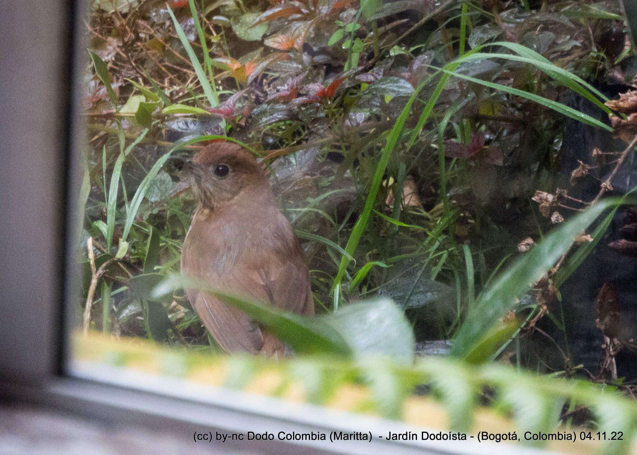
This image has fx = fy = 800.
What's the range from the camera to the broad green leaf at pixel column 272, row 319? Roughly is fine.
36cm
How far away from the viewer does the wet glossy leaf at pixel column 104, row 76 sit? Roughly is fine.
41cm
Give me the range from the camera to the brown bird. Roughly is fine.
41cm
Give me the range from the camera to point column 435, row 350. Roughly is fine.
36cm
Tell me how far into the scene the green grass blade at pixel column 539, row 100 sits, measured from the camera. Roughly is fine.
37cm
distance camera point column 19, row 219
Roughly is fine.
36cm
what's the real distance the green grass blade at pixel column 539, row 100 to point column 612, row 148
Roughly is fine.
4cm
